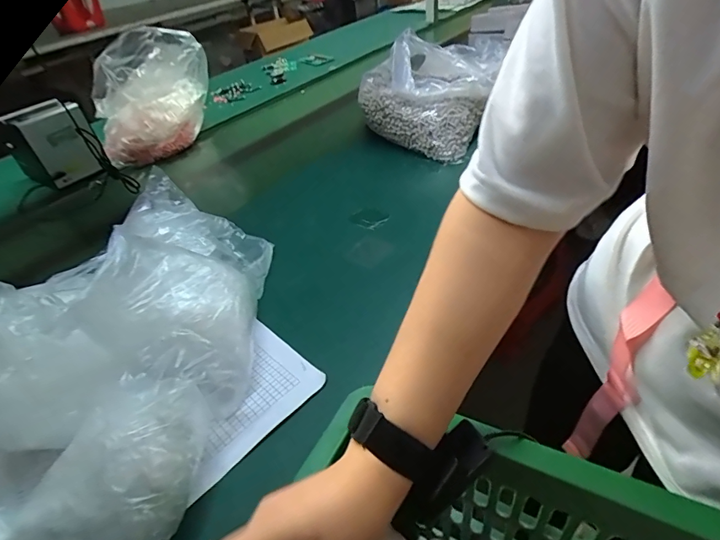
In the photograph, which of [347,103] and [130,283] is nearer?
[130,283]

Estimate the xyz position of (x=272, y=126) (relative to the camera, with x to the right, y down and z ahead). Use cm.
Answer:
(-24.5, -40.2, 117.5)

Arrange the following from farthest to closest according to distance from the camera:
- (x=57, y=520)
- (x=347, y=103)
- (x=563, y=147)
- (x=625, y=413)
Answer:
(x=347, y=103) > (x=625, y=413) > (x=57, y=520) > (x=563, y=147)

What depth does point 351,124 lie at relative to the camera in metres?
1.05

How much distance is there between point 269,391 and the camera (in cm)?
44.4

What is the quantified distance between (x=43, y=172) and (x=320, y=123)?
0.59 m

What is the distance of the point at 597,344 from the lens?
46.3 cm

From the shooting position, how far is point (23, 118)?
78.1cm

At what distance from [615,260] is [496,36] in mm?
876

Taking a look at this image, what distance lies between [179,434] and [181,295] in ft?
0.43

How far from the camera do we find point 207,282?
430 millimetres

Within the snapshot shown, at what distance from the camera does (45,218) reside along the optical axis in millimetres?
797

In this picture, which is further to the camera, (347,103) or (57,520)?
(347,103)

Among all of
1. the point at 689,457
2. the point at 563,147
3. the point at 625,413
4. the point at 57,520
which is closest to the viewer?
the point at 563,147

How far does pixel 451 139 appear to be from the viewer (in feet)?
2.60

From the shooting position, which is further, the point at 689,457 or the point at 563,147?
the point at 689,457

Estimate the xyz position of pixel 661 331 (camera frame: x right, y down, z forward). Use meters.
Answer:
(0.247, 0.050, 0.343)

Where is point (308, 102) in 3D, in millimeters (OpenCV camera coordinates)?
(-158, -513, 1285)

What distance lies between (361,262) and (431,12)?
1.49 m

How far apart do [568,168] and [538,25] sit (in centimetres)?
7.9

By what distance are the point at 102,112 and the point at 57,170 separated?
8.13 inches

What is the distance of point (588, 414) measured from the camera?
18.83 inches

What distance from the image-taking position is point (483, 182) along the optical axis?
0.27 meters
